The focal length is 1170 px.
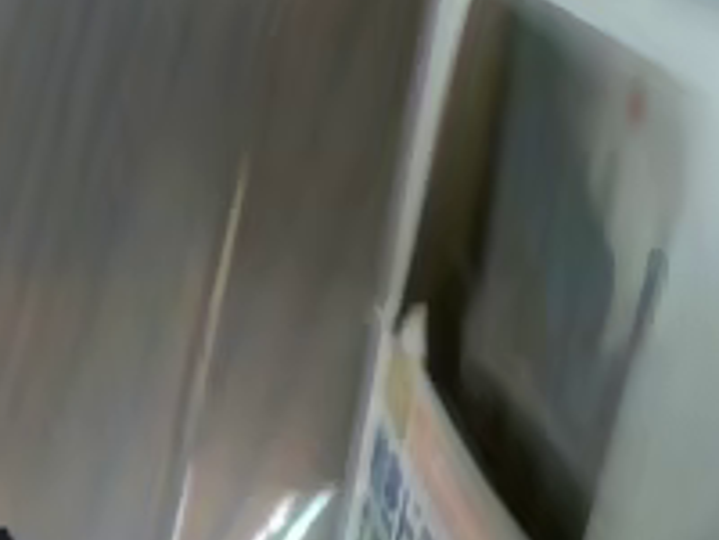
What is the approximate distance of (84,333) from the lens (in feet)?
0.659

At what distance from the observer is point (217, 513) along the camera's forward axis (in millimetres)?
199

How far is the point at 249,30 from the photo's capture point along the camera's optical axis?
0.172 m

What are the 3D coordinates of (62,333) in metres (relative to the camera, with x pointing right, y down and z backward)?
(-0.044, 0.009, -0.203)

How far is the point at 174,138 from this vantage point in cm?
18.3

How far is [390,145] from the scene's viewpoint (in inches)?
6.55

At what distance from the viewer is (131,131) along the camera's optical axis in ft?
0.611

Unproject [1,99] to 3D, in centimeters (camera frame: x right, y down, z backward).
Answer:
(-5.2, -2.7, -19.5)

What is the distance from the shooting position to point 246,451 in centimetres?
19.3

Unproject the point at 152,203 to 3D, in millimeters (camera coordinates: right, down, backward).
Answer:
(-29, -10, -188)

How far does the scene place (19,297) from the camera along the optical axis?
0.673 feet

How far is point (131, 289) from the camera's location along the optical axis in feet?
0.637

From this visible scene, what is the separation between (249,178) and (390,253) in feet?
0.078
